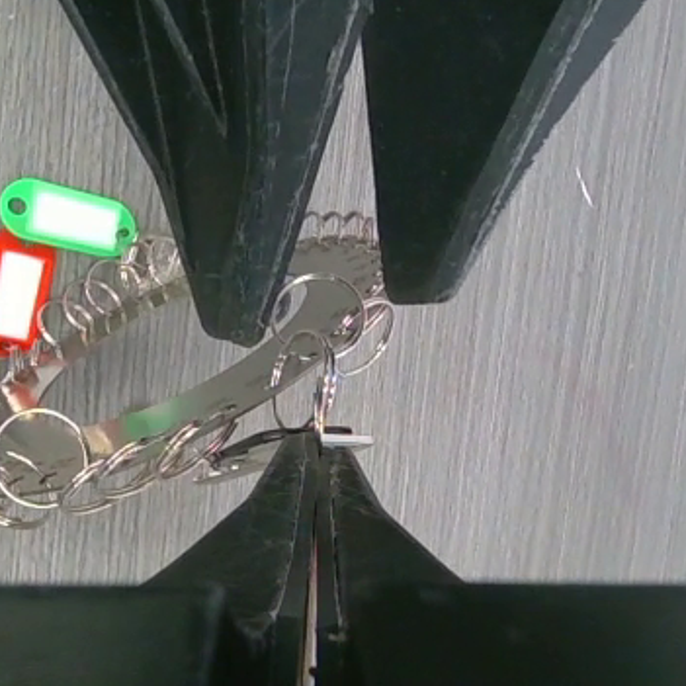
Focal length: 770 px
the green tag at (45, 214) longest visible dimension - 5 cm.
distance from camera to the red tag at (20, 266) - 27 cm.
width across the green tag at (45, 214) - 2 cm.
